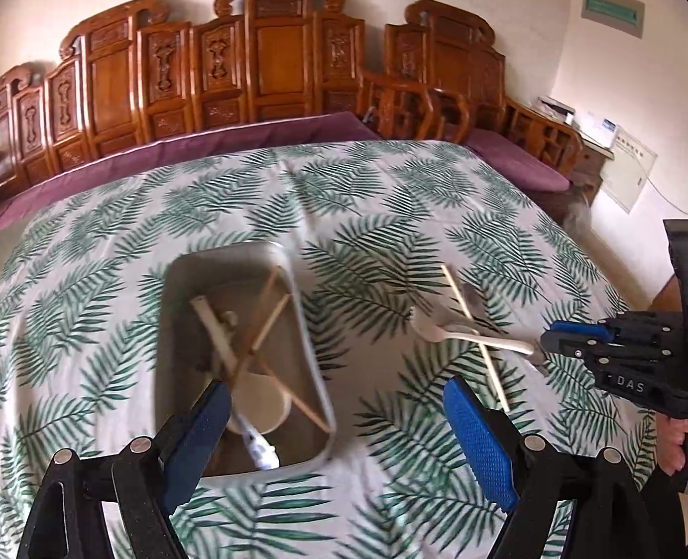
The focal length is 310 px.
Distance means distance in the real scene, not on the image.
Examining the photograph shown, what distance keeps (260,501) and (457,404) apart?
17.2 centimetres

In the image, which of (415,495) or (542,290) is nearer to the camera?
(415,495)

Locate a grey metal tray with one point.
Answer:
[310,358]

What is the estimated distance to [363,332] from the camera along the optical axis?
29.3 centimetres

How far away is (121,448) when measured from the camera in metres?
0.18

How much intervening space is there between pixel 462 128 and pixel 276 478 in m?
0.93

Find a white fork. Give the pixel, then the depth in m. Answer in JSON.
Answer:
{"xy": [458, 334], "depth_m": 0.293}

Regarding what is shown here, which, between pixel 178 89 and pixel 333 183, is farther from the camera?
pixel 178 89

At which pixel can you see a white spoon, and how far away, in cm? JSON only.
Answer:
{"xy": [261, 403], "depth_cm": 21.0}

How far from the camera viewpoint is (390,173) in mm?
545

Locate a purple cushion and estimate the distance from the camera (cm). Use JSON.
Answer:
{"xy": [188, 144], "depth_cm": 90.0}

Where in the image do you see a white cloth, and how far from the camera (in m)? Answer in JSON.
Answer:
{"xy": [387, 199], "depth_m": 0.474}

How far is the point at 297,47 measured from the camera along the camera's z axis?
956mm

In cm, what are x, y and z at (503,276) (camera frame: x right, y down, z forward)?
(21.4, -0.7, 37.3)

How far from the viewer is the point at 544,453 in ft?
0.21

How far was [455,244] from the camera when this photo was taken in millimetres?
408

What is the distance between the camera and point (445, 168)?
0.60 meters

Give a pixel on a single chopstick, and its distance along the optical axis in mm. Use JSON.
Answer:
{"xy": [492, 373], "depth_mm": 266}

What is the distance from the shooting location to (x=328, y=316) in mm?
303

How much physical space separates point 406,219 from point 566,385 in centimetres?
31.2

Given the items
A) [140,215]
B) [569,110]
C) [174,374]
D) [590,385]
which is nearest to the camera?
[174,374]

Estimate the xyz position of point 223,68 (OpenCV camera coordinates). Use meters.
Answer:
(-0.459, -0.830, 0.918)

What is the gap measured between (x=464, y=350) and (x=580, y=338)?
12.8 centimetres
